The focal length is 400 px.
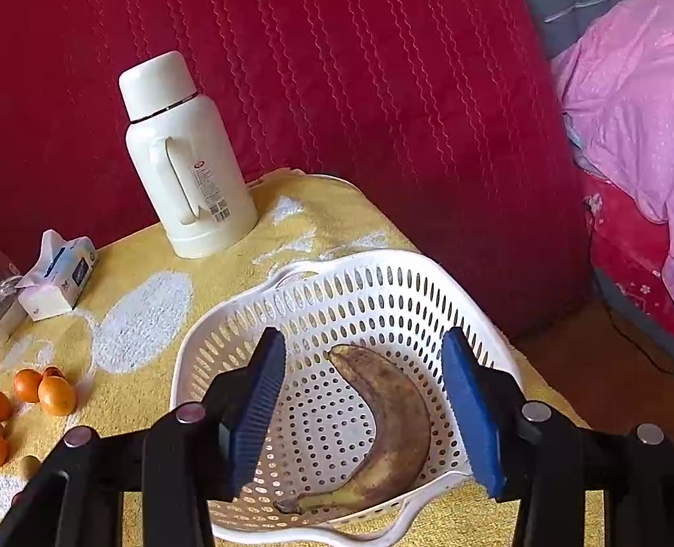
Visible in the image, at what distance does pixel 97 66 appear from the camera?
28.18 inches

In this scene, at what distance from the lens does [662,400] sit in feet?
2.393

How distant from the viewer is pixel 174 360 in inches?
13.01

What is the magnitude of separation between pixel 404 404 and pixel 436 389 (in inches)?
1.30

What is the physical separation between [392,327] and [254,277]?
180 mm

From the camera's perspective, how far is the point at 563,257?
1.026 m

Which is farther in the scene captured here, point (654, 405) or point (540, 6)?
point (540, 6)

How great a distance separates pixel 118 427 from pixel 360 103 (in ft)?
2.626

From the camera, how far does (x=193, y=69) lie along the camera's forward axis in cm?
76.6

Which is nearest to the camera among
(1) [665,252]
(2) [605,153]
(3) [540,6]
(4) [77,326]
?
(4) [77,326]

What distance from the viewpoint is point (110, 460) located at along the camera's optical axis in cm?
7.2

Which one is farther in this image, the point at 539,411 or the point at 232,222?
the point at 232,222

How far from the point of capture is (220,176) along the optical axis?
1.458 ft

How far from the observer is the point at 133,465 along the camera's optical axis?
2.83 inches

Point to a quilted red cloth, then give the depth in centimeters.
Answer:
(236, 10), 73.9 centimeters

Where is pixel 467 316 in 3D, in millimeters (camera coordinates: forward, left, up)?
(196, -67, -23)

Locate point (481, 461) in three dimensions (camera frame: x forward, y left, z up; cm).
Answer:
(7.5, -3.0, -4.1)

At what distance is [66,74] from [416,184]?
91.3 cm
